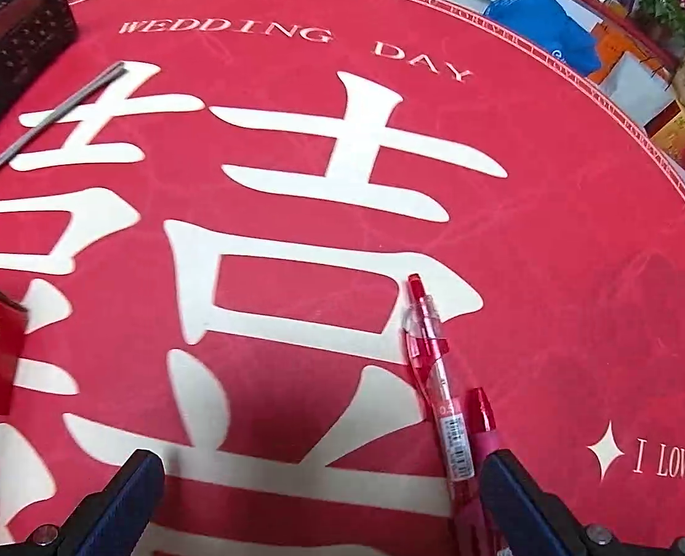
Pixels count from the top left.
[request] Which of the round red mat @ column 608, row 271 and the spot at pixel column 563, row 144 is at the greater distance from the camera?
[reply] spot at pixel column 563, row 144
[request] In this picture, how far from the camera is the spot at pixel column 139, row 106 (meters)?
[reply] 0.167
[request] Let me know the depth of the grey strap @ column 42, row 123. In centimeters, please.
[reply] 15.4
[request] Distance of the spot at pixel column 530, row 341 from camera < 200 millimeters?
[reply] Yes
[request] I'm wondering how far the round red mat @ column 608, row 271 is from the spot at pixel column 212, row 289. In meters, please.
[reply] 0.199
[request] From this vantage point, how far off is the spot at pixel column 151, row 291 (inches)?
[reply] 5.2
